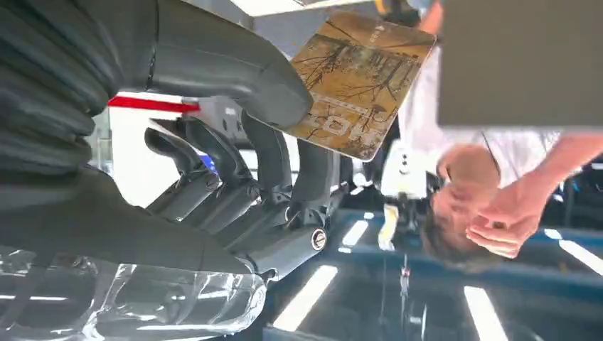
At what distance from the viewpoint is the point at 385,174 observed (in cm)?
197.5

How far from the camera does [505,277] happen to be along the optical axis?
11.729 feet

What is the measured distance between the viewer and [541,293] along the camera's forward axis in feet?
11.298

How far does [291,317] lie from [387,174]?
1721mm

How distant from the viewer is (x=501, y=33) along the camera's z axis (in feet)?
0.769

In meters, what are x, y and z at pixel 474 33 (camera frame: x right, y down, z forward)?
(0.137, -0.111, 0.242)

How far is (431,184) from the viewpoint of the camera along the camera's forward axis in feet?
6.417

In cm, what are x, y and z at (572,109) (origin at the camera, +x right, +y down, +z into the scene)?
(18.1, -4.2, 20.4)

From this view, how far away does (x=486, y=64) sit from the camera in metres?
0.233

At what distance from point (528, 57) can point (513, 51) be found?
0.037 feet

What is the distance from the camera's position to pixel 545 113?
0.209 metres

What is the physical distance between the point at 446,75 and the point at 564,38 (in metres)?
0.080

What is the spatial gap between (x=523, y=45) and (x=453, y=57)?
47mm

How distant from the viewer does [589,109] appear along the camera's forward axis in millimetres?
201

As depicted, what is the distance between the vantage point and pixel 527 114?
0.699 feet

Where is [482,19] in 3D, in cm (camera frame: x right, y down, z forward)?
(14.4, -12.2, 24.3)
